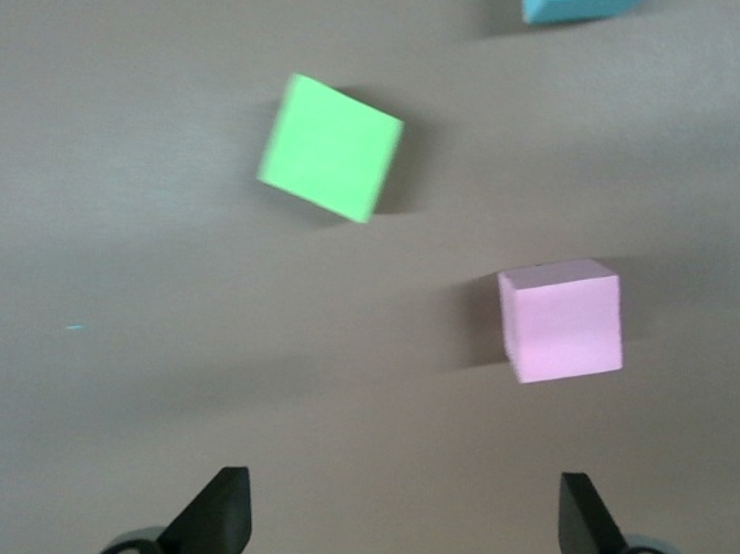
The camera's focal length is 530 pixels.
Straight-line distance, gripper fingertips to the pink block near (x=560, y=307)? [cm] Spell it out.
Answer:
eighteen centimetres
Relative move from jaws to the green block near (x=330, y=150)? [cm] Spell it out.
Answer:
five centimetres left, thirteen centimetres up and thirteen centimetres forward
